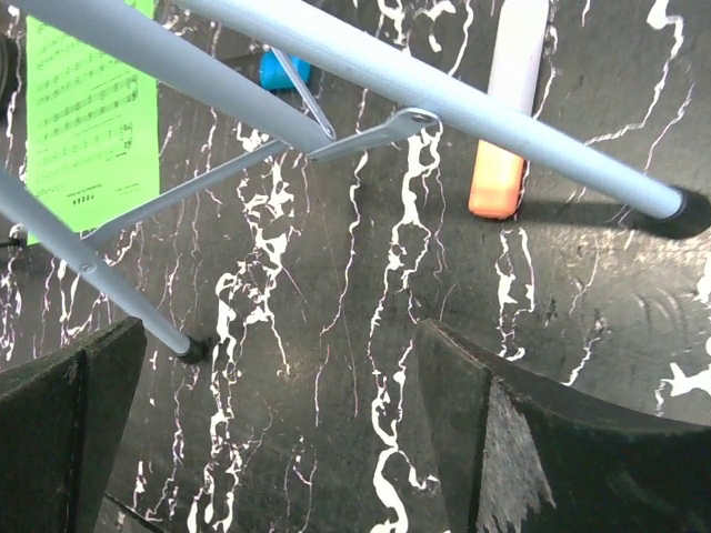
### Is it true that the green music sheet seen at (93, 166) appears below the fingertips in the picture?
No.

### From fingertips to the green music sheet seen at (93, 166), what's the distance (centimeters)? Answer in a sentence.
That's about 38.3 cm.

